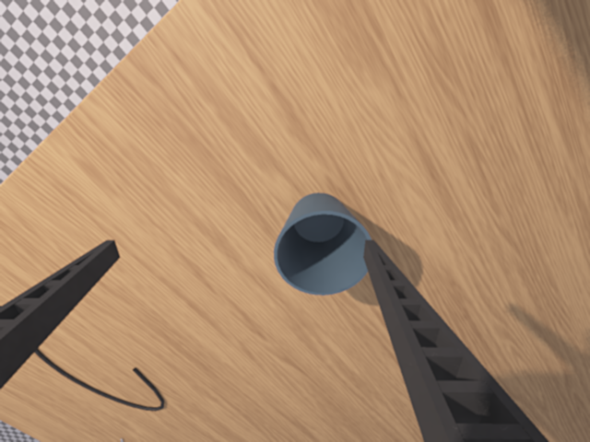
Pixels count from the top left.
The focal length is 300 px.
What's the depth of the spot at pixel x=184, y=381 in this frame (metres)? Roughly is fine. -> 0.45 metres
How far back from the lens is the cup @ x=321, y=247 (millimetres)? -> 330 millimetres
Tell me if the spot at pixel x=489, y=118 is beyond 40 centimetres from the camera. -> No
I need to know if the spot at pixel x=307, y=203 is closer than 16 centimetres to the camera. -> No
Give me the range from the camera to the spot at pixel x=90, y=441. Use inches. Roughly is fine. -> 21 inches
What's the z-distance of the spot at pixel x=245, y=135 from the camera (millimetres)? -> 291 millimetres
